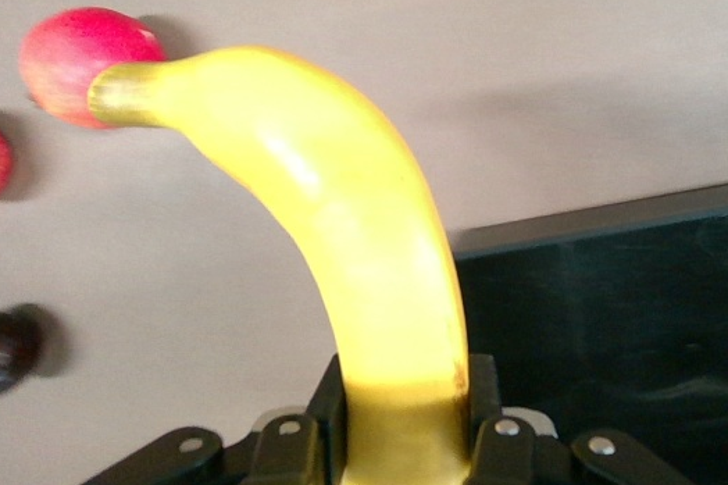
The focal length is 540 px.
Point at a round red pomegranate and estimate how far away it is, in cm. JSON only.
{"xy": [68, 47], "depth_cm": 31.2}
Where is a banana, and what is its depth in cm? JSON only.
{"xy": [275, 120], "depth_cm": 12.8}
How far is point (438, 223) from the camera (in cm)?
13.8
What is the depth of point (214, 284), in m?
0.398
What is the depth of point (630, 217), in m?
0.343
